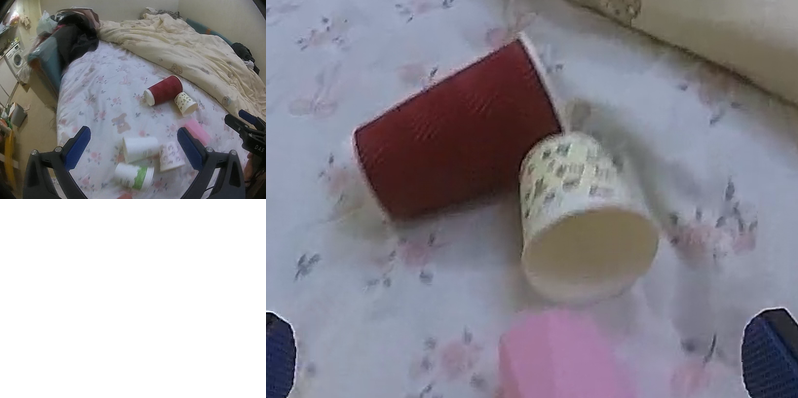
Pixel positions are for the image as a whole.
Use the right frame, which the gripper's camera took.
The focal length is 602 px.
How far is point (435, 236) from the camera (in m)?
0.362
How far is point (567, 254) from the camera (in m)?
0.295
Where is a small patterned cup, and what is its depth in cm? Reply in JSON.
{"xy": [586, 221], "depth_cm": 28.2}
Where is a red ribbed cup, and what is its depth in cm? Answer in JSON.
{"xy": [461, 132], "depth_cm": 34.2}
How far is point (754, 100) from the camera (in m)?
0.367
